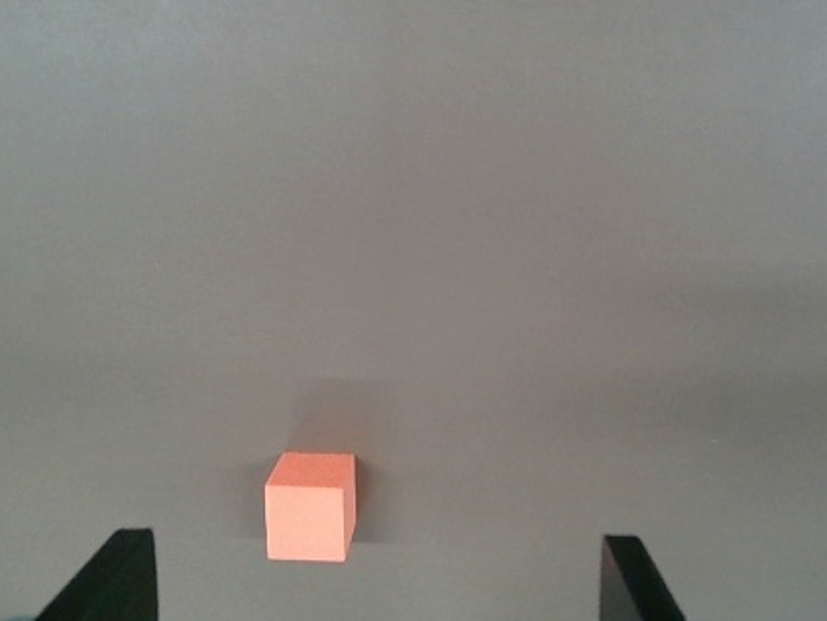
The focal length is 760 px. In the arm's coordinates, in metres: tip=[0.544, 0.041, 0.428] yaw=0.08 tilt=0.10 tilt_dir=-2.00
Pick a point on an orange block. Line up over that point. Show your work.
Orange block: at (309, 490)
Going straight down, the gripper lands at: (441, 239)
Error right in the picture ≈ -0.101 m
Error up in the picture ≈ -0.184 m
Picture right, in the arm's axes = (cos(yaw), sin(yaw)) = (cos(0.08), sin(0.08)) = (0.997, 0.080)
Picture up, in the arm's axes = (-sin(yaw), cos(yaw)) = (-0.080, 0.997)
Move = error right × picture right + error up × picture up = -0.101 × (0.997, 0.080) + (-0.184) × (-0.080, 0.997) = (-0.086, -0.192) m
Target = tip + move = (0.544, 0.041) + (-0.086, -0.192) = (0.458, -0.151) m
Distance to move = √((-0.086)² + (-0.192)²) = 0.210 m
Lined up already (within 0.02 m)? 0.210 ≥ 0.02, so no
